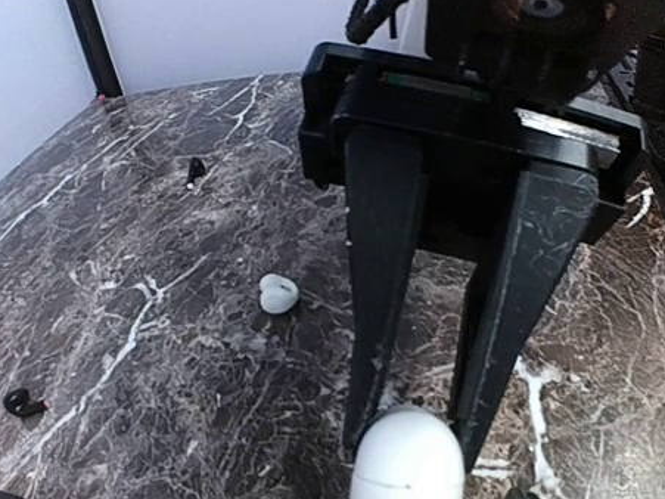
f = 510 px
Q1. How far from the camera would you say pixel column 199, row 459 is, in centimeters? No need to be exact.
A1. approximately 22 cm

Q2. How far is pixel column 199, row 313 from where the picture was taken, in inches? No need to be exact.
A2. approximately 12 in

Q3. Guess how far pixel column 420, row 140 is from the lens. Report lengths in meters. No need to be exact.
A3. approximately 0.12 m

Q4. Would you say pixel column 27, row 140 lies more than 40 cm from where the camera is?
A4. yes

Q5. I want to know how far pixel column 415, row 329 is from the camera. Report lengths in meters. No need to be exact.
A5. approximately 0.26 m

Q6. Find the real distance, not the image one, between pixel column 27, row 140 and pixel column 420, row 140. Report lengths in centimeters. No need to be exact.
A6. approximately 69 cm

